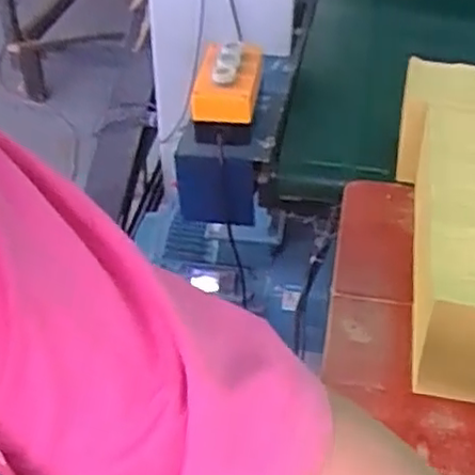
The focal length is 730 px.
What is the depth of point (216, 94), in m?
0.891
